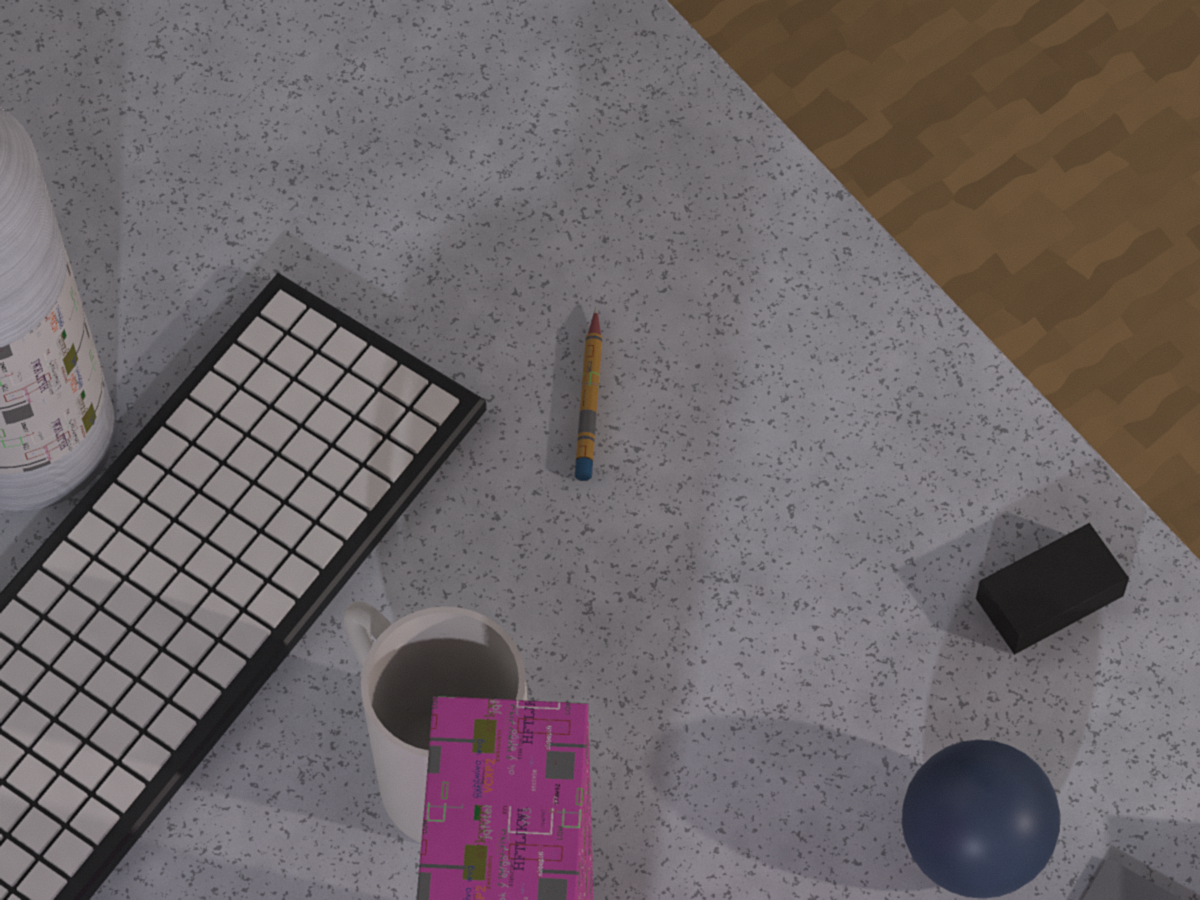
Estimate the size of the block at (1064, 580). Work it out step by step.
Actual size: about 6.6 cm
Opposite edges: (991, 620), (1112, 555)
Apparent size = sqrt((1112 - 991)^2 + (620 - 555)^2) = 137 px
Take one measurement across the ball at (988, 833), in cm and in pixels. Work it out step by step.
Actual size: about 7.0 cm
Opposite edges: (945, 747), (1016, 889)
Apparent size = sqrt((1016 - 945)^2 + (889 - 747)^2) = 159 px
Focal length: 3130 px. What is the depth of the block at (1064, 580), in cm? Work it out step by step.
Distance = focal length * actual size / apparent size = 3130 * 6.6 / 137 = 150.8 cm
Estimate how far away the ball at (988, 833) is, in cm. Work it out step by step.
Distance = focal length * actual size / apparent size = 3130 * 7.0 / 159 = 137.8 cm
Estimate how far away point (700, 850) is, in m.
1.45
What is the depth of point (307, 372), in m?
1.55
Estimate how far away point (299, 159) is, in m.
1.63
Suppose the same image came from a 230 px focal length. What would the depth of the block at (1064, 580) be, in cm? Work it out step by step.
Distance = focal length * actual size / apparent size = 230 * 6.6 / 137 = 11.1 cm
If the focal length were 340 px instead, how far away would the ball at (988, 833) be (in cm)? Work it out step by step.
Distance = focal length * actual size / apparent size = 340 * 7.0 / 159 = 15.0 cm
